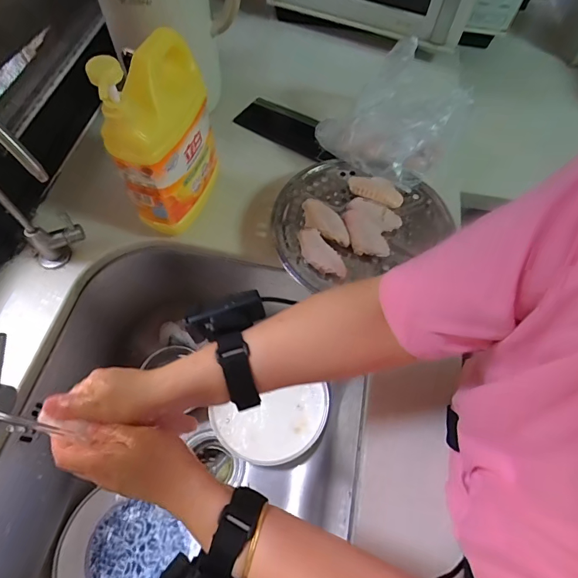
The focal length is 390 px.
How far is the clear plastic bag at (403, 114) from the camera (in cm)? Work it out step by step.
Edges: (450, 70), (355, 168)
Real span: about 21.4 cm
Apparent span = sqrt((450 - 355)^2 + (168 - 70)^2) = 136 px
Distance = focal length * real span / apparent span = 390 * 21.4 / 136 = 61.4 cm
